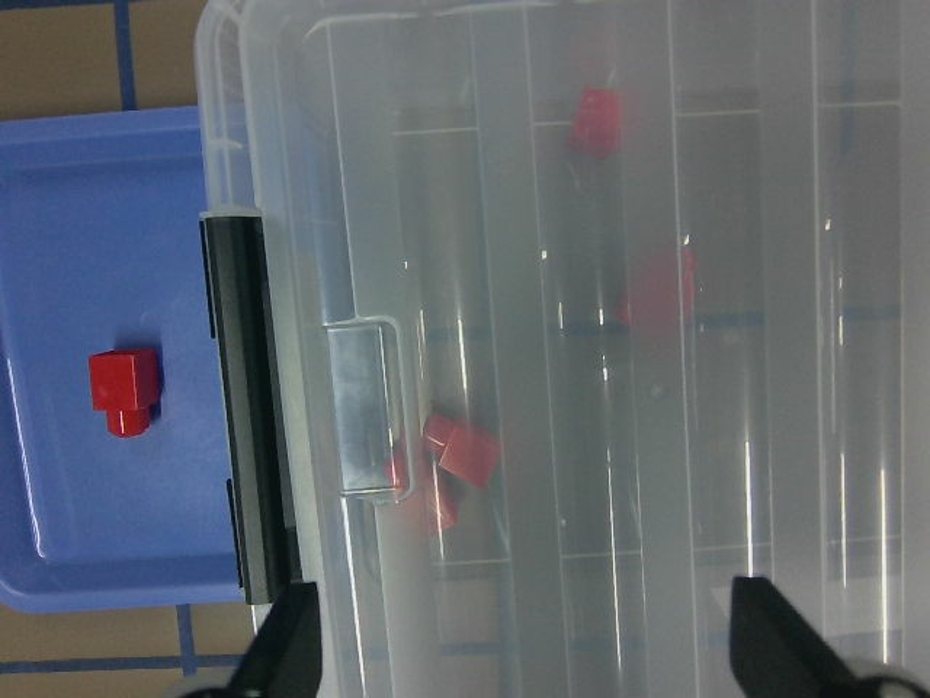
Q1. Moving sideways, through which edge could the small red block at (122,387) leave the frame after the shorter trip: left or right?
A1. Left

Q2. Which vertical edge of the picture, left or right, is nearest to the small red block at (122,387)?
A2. Left

